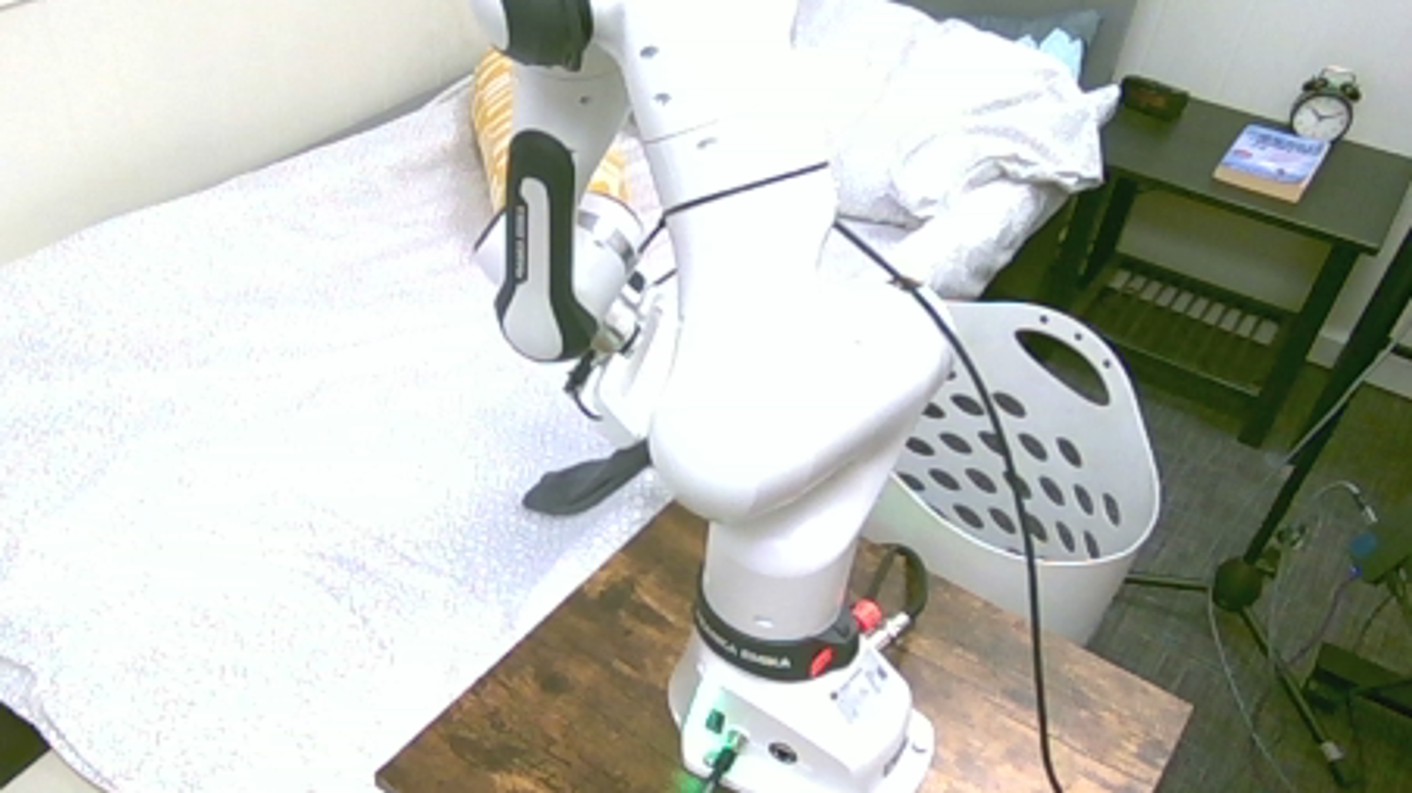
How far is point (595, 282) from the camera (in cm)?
114.5
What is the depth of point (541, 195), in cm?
102.6
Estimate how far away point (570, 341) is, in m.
1.134
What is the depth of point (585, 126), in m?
0.993
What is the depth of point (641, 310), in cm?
131.6
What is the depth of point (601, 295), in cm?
115.1
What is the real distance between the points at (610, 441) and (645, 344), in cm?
12.0
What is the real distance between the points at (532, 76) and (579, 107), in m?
0.045
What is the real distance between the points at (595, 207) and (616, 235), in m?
0.035
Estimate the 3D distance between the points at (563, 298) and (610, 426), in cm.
19.8
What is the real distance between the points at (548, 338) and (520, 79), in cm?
24.0
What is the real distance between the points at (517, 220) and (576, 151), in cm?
8.7
